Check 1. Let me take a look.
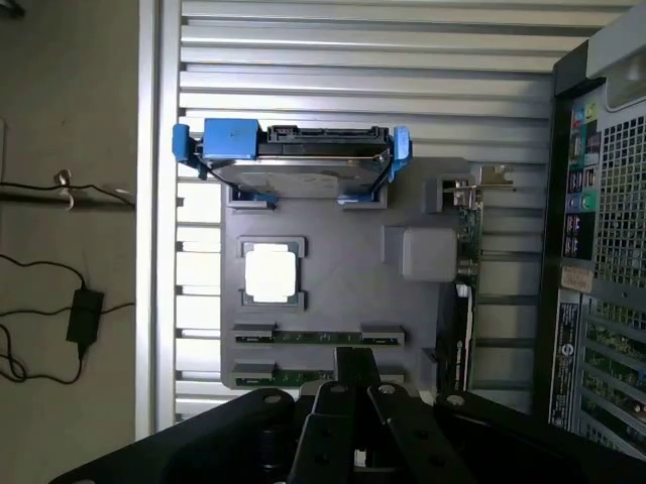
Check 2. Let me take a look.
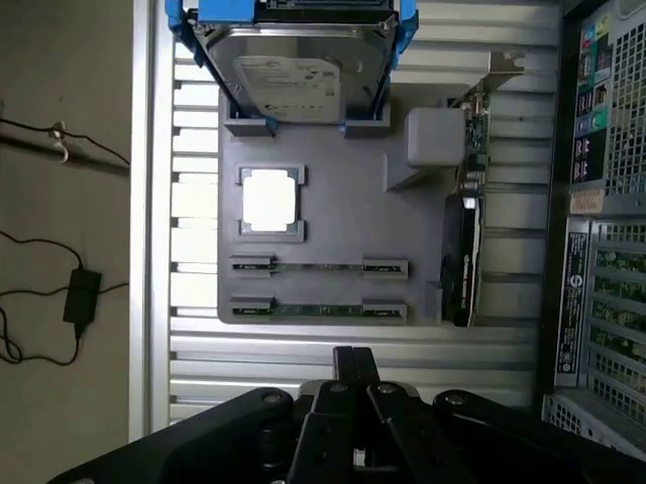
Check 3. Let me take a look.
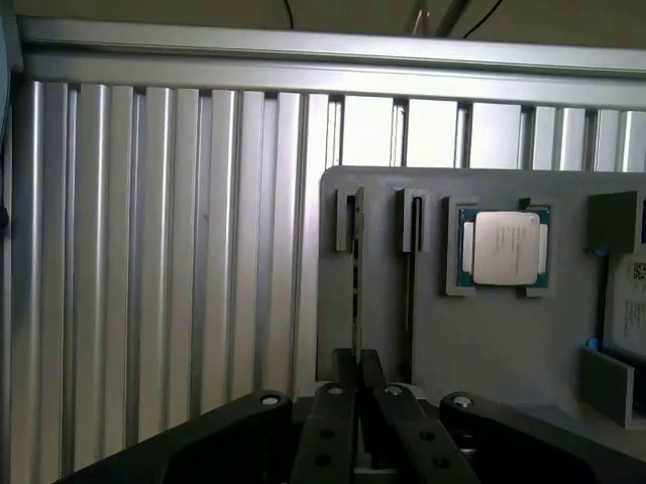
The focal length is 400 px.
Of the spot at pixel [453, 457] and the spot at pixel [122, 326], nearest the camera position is the spot at pixel [453, 457].
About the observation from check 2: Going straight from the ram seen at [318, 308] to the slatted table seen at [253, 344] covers 2.7 inches.
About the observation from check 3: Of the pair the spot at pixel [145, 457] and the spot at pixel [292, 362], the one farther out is the spot at pixel [292, 362].
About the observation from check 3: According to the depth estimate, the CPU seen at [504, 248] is 8.9 inches from the camera.
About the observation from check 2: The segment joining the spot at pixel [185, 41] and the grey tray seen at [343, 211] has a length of 7.0 inches.
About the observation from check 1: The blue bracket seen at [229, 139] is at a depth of 7.6 inches.
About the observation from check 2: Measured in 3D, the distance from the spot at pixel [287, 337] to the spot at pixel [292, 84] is 8.2 inches.
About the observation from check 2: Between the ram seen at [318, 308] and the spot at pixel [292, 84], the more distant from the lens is the ram seen at [318, 308].
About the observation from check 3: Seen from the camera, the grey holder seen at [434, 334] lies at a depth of 9.5 inches.
